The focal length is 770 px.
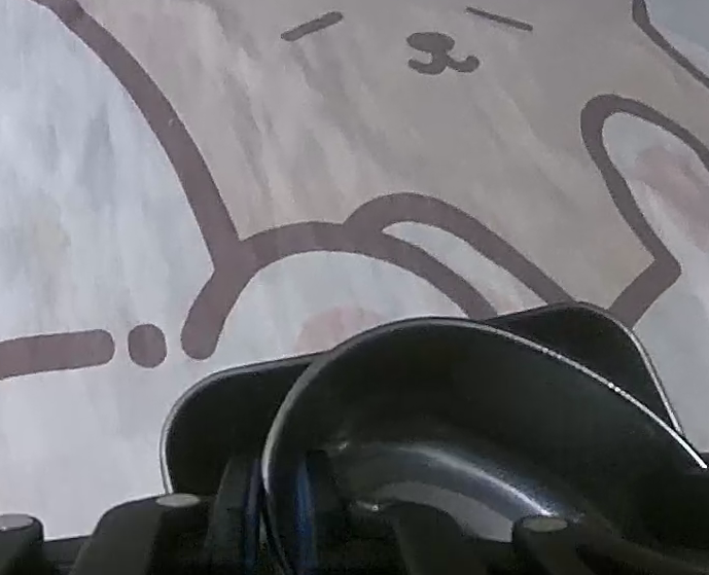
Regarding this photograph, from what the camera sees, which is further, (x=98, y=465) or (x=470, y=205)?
(x=470, y=205)

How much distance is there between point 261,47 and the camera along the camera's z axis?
0.313 meters

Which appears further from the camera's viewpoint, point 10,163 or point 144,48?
point 144,48

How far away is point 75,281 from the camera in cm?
23.4

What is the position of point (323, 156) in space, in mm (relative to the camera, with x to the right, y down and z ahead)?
(-11, -49, 289)

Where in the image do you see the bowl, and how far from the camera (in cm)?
[489,392], 18.9 cm

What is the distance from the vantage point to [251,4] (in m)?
0.327

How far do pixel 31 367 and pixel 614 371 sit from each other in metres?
0.171

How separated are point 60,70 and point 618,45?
0.945 feet

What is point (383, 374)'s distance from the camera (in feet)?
0.592

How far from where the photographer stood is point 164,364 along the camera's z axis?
8.97 inches

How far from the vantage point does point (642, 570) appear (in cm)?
8.4

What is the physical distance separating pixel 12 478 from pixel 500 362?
0.136 m

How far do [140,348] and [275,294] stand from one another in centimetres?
4.9

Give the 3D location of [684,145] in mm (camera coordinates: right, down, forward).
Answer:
(168, -71, 359)

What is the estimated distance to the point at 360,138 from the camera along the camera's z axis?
0.299 meters

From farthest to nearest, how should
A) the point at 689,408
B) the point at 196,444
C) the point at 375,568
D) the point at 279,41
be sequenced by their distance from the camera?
1. the point at 279,41
2. the point at 689,408
3. the point at 196,444
4. the point at 375,568

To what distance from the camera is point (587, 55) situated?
37.6 cm
